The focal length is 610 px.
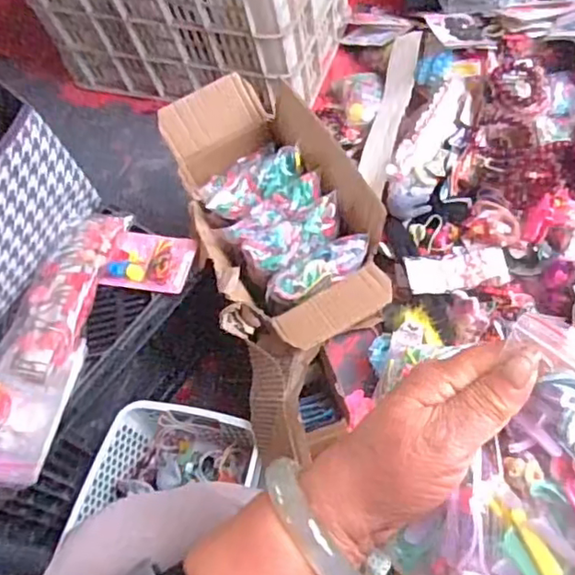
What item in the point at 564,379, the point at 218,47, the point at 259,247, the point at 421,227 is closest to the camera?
the point at 564,379

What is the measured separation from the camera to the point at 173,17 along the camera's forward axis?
1.042 meters

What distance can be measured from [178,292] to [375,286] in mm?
249

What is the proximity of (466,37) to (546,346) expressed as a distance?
0.895 metres

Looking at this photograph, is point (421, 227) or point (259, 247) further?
point (421, 227)

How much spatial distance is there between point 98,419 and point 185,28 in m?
0.653

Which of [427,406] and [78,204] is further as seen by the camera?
[78,204]

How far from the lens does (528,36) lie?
0.990 m

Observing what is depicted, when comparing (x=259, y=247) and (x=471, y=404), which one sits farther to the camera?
(x=259, y=247)

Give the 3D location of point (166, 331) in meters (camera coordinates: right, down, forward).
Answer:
(-0.149, 0.056, 0.802)

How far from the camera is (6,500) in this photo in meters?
0.690

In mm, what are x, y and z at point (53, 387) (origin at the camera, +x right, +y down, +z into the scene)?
(-256, 112, 727)

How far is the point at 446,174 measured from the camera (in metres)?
0.923

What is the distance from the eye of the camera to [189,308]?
81.8 cm

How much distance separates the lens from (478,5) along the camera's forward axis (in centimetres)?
109.2

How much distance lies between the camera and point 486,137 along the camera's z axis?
3.069 ft

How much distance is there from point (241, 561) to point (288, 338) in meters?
0.440

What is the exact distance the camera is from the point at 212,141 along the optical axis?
2.874 feet

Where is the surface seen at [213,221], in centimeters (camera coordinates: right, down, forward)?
(-9.8, -9.2, 87.9)

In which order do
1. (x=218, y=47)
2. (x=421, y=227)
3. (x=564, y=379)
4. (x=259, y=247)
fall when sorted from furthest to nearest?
(x=218, y=47) → (x=421, y=227) → (x=259, y=247) → (x=564, y=379)

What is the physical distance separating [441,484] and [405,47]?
98.9 centimetres

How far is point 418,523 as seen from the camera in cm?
27.7

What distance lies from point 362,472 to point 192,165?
0.681 metres
